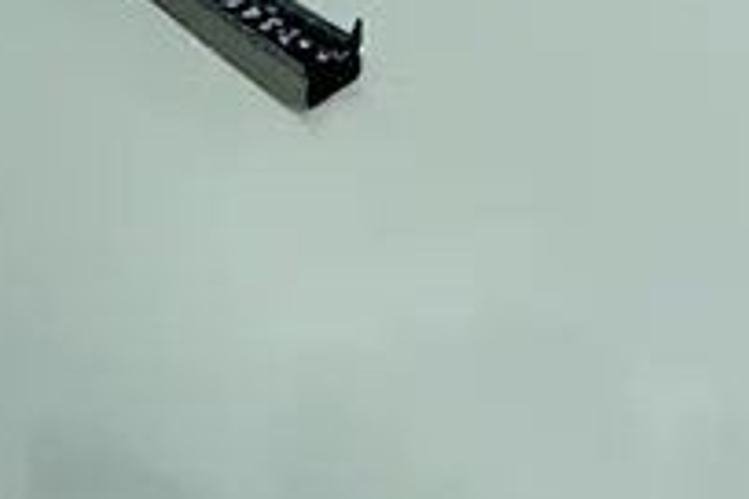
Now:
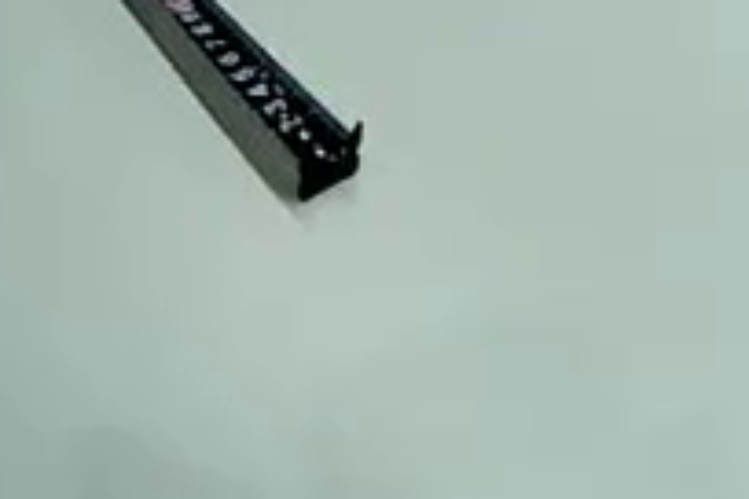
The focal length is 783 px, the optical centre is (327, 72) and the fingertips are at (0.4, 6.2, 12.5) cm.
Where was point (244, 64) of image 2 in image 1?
out of view
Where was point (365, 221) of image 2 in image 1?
[373, 120]
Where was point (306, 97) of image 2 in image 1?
[301, 11]
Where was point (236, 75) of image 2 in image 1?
[227, 2]
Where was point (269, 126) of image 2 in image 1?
[269, 41]
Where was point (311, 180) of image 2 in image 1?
[318, 86]
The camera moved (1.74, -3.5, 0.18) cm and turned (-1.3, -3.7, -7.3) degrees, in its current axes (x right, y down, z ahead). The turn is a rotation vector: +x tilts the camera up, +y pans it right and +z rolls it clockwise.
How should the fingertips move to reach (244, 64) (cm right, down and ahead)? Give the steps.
Same point in image 1: out of view, so can't triangulate
Depth ~ 27.7 cm
Right of the camera = (x - centre x) * depth / focal length = (244 - 327) * 27.7 / 783 = -2.9 cm
Down from the camera = (y - centre y) * depth / focal length = (64 - 72) * 27.7 / 783 = -0.3 cm
From the fingertips = (right, down, depth) - fingertips = (-2.9, -0.3, 27.7) - (0.4, 6.2, 12.5) = (-3.3, -6.5, 15.2) cm
Would the fingertips close on that exact spot? no
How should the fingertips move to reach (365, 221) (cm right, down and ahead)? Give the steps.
Same point in image 1: (373, 120)
Lens distortion: small
Corrected for the turn = (373, 120) rotated by (1.3, 3.7, 7.3) degrees = (418, 111)
Disparity in y = 111 - 221 = -110 px
Pixels from centre = 111 - 72 = 39 px
Depth = (focal length * move down - pixels from centre * move ahead) / disparity = (783 * (-3.5) - 39 * 0.18) / (-110) = (-2740.5 - 7.02) / (-110) = -2747.52 / (-110) = 25.0 cm
Right of the camera = (x - centre x) * depth / focal length = (365 - 327) * 25.0 / 783 = 1.2 cm
Down from the camera = (y - centre y) * depth / focal length = (221 - 72) * 25.0 / 783 = 4.8 cm
From the fingertips = (right, down, depth) - fingertips = (1.2, 4.8, 25.0) - (0.4, 6.2, 12.5) = (0.8, -1.4, 12.5) cm
Would the fingertips close on that exact spot? no
